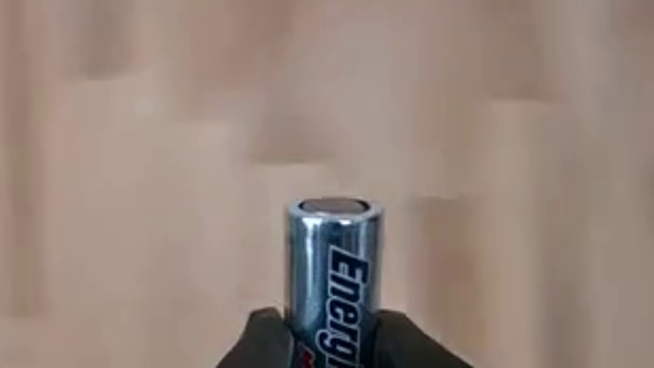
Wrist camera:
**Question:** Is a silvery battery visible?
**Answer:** yes

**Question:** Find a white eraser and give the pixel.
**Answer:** not in this picture

